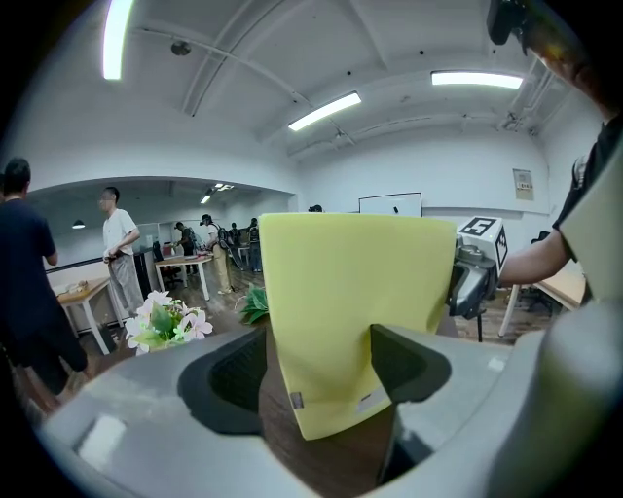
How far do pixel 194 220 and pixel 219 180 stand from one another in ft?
12.441

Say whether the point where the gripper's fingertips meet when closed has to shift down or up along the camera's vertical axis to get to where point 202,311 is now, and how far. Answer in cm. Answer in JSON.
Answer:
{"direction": "down", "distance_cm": 8.9}

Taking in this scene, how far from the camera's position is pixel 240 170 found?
2.520m

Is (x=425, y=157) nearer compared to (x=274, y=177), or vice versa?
(x=425, y=157)

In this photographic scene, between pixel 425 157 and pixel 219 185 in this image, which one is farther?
pixel 219 185

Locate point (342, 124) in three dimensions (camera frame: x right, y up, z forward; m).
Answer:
(0.503, 2.568, 2.341)

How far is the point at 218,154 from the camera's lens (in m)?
2.111

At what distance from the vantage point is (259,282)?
3144mm

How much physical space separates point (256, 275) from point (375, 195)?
342.2 cm

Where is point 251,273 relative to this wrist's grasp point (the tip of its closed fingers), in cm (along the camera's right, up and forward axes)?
(-181.1, -49.7, 374.8)

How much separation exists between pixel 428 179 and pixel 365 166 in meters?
1.286

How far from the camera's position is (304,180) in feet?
12.205

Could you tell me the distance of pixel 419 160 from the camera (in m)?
2.139

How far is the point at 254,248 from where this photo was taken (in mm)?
3843

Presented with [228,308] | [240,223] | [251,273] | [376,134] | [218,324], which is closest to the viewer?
[218,324]

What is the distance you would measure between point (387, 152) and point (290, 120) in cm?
198.9

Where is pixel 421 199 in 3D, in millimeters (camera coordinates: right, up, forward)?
(1933, 1000, 2278)

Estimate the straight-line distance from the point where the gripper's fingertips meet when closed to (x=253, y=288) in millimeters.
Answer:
527

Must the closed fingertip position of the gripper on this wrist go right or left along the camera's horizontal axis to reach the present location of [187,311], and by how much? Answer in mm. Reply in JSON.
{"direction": "left", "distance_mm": 319}

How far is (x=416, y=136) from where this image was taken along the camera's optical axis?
6.701 ft

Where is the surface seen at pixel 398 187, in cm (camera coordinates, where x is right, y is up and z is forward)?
(157.4, 129.0, 247.6)

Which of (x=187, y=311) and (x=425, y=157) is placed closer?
(x=187, y=311)

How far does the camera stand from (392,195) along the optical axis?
2.446 m

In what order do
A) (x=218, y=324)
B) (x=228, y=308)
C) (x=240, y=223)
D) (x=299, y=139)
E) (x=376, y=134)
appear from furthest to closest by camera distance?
1. (x=240, y=223)
2. (x=299, y=139)
3. (x=376, y=134)
4. (x=228, y=308)
5. (x=218, y=324)

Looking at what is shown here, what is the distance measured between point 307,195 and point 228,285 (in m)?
2.874

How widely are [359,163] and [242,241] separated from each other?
14.931 ft

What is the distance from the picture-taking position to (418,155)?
2.123 meters
